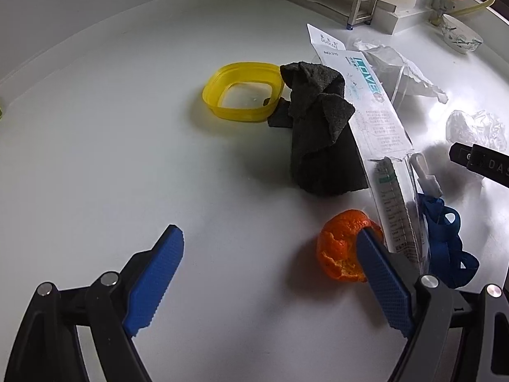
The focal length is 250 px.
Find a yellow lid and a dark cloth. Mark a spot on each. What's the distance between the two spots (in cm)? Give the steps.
Yellow lid: at (243, 97), depth ≈ 24.3 cm
Dark cloth: at (321, 132), depth ≈ 16.3 cm
Gap across the image ≈ 7.5 cm
Depth gap = 24.3 - 16.3 = 8.0 cm
Distance = √(gap across the image² + depth gap²) = √(7.5² + 8.0²) = 11.0 cm
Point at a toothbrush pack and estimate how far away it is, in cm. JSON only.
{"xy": [381, 140], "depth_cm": 16.5}
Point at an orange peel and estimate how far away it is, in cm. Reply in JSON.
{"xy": [337, 249], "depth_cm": 13.3}
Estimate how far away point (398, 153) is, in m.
0.165
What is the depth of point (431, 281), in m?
0.067
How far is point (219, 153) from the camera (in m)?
0.200
